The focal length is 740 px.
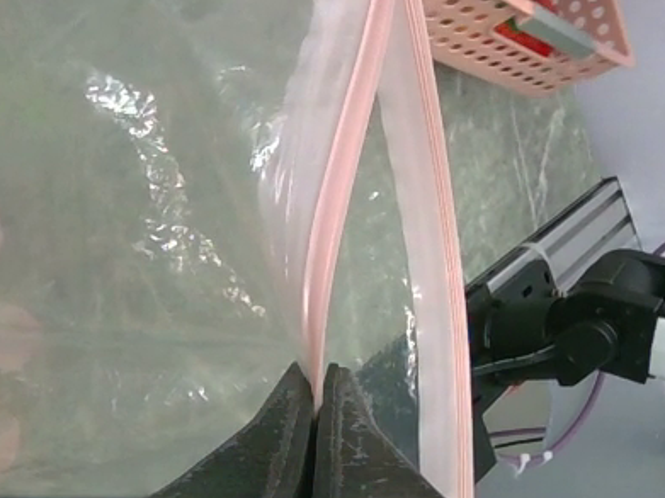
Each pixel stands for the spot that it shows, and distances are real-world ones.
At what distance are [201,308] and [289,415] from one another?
12.43 inches

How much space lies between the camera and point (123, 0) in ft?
1.372

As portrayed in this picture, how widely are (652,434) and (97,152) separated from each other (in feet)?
2.073

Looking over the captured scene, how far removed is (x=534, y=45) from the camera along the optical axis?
1.687 feet

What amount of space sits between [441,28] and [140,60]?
0.192 metres

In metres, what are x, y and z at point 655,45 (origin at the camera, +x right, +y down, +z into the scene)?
(0.306, -0.192, 0.693)

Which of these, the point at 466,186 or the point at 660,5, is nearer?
the point at 466,186

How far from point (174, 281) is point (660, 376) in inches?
12.30

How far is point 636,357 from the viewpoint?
470 millimetres

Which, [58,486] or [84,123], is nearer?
[58,486]

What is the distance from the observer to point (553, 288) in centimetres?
64.8

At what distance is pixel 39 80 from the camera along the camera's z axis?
385 millimetres

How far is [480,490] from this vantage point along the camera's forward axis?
0.549 m

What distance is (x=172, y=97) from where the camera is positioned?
1.401 feet

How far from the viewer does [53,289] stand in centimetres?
37.5

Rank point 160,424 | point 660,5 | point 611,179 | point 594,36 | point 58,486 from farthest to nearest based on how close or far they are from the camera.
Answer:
point 611,179, point 660,5, point 594,36, point 160,424, point 58,486

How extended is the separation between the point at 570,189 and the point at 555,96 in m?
0.093

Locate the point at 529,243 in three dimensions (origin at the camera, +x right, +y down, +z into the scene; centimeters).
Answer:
(17.6, -0.4, 65.0)

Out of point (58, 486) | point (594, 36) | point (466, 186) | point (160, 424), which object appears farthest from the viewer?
point (466, 186)

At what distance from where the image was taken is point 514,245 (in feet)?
2.084

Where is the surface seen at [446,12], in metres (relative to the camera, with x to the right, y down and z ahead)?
(0.072, -0.147, 0.464)

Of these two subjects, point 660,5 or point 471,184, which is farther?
point 660,5

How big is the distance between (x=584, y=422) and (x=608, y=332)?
8.91 inches
